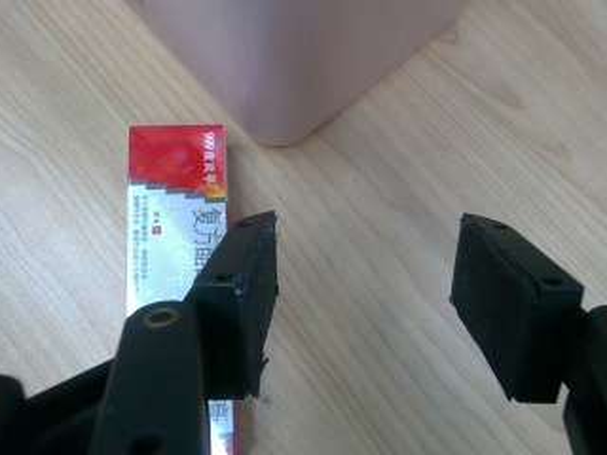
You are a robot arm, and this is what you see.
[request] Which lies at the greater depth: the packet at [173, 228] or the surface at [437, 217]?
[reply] From the camera's viewpoint, the farther of the packet at [173, 228] and the surface at [437, 217] is the surface at [437, 217].
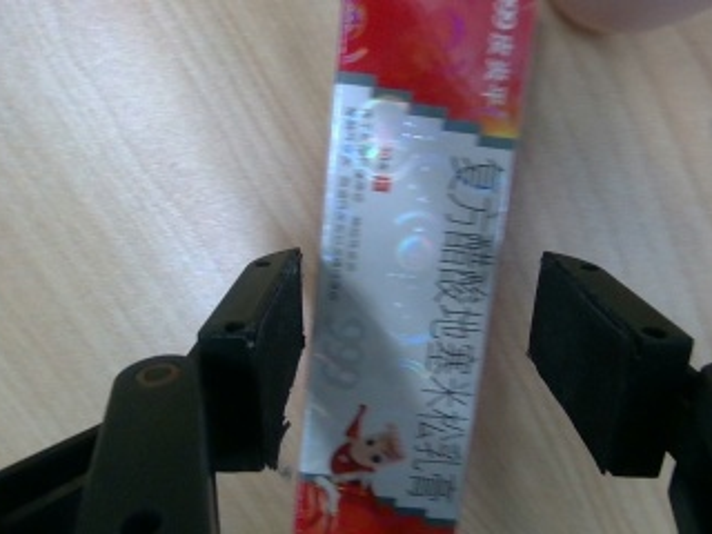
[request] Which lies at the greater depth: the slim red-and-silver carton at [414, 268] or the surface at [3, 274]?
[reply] From the camera's viewpoint, the farther of the slim red-and-silver carton at [414, 268] and the surface at [3, 274] is the surface at [3, 274].
